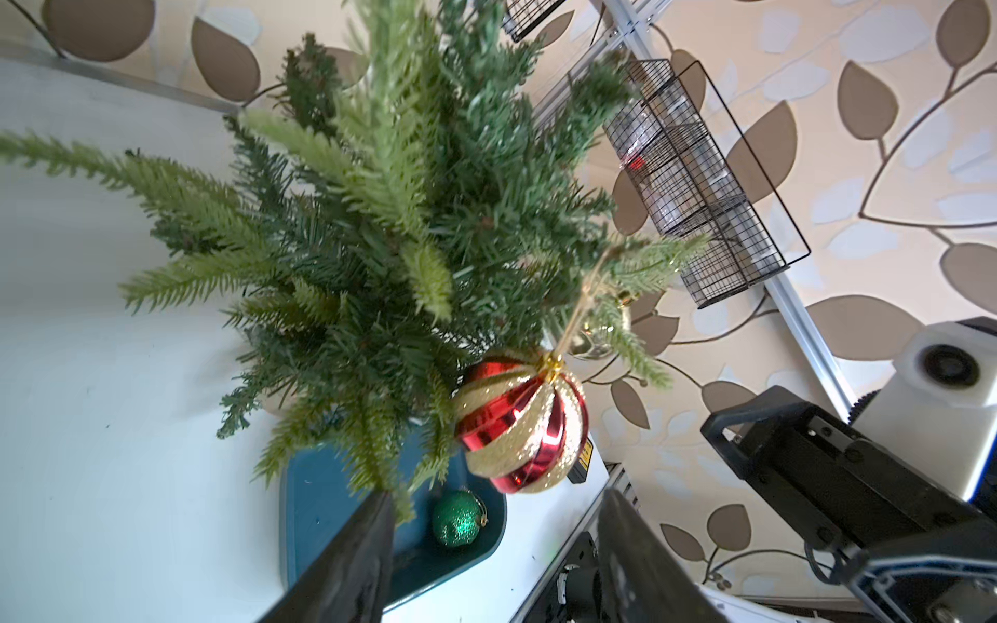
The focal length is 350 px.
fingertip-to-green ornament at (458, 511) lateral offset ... left by 44 millimeters
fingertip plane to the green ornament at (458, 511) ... 196 millimeters
